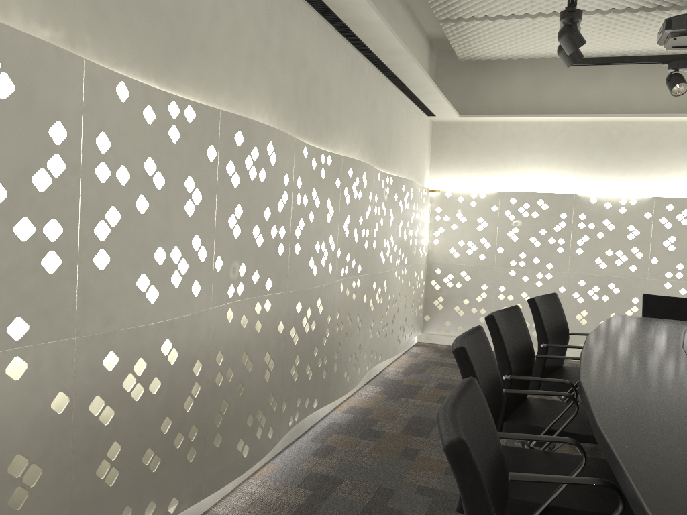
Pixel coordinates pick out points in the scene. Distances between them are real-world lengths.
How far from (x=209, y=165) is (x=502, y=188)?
3816 millimetres

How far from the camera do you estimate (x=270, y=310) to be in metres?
2.41

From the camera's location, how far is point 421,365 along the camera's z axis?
4577mm

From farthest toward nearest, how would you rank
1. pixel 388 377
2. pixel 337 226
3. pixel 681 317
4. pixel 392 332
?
1. pixel 392 332
2. pixel 388 377
3. pixel 681 317
4. pixel 337 226

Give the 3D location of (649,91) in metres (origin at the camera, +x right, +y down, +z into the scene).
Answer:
(2.48, -1.35, 4.82)

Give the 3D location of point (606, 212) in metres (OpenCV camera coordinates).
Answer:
(2.14, -0.37, 4.85)

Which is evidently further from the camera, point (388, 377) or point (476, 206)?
point (476, 206)

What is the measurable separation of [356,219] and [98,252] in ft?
6.39

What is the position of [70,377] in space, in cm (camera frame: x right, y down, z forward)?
(-64, 28, 140)

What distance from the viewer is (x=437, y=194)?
5.29 meters

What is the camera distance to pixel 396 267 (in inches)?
173

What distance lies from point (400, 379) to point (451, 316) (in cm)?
133

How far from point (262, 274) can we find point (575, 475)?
133cm

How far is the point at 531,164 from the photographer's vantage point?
515 centimetres

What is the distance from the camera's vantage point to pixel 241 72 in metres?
2.15

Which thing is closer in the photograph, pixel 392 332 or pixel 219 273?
pixel 219 273

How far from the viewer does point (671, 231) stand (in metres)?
4.68

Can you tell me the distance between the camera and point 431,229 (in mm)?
5311

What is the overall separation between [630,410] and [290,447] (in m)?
1.73

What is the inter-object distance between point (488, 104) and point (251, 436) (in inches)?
156

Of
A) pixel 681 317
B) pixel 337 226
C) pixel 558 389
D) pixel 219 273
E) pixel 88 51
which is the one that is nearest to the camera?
pixel 88 51

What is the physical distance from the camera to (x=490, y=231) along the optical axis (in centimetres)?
515

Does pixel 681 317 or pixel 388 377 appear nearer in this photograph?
pixel 681 317
